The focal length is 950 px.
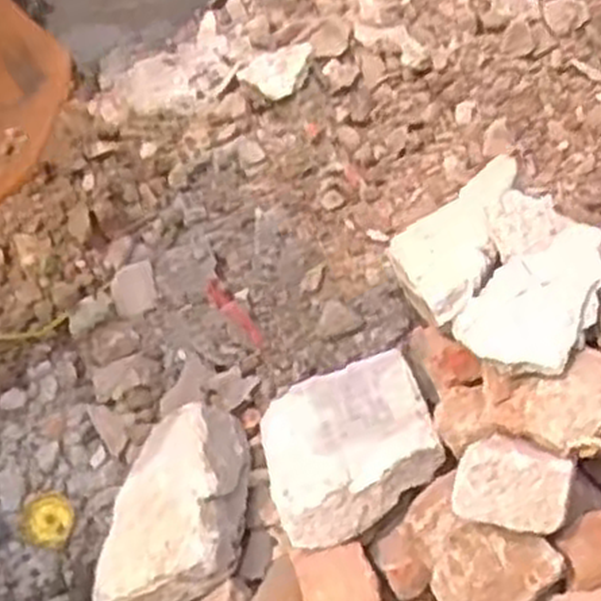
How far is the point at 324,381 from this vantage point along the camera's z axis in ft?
3.640

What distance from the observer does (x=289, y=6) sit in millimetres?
1909

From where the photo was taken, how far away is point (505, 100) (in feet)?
5.375

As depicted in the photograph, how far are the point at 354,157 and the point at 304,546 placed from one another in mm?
796

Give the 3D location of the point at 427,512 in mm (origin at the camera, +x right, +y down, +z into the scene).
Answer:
(133, 221, 997)

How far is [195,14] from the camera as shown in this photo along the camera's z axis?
6.409ft

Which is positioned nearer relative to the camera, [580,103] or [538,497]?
[538,497]

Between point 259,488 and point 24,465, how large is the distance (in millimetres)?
333

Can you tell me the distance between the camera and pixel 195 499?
3.581 ft

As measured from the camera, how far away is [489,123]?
5.345 feet

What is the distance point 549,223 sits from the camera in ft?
3.388

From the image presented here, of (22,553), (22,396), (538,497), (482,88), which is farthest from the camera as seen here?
(482,88)

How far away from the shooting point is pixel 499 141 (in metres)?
1.607

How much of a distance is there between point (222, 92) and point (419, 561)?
0.989 m

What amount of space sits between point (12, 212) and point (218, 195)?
0.989ft

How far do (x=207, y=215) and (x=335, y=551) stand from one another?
0.567m

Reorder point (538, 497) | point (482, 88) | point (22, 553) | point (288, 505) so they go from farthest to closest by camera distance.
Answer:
point (482, 88)
point (22, 553)
point (288, 505)
point (538, 497)

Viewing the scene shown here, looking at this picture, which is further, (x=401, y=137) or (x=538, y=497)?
(x=401, y=137)

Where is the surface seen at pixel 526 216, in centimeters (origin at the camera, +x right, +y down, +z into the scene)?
(24.7, -9.2, 102.6)

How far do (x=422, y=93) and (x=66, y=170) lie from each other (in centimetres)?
65.6

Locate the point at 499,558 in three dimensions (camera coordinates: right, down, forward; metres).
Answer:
(0.198, 0.257, 0.952)

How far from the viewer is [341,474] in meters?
1.033

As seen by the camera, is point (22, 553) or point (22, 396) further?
point (22, 396)
